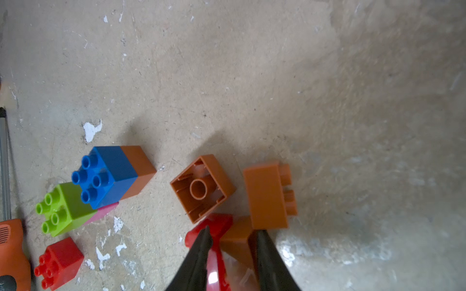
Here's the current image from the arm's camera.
The orange-brown brick @ x=237, y=239 — depth (centimetres)?

From the lens, the orange-brown brick @ x=237, y=239 is about 9.2 cm away.

What side-to-side motion aligns the claw with the orange-brown brick @ x=237, y=239 (centimetres)?

The lateral move that lines the hand up with the orange-brown brick @ x=237, y=239 is 0.2 cm right.

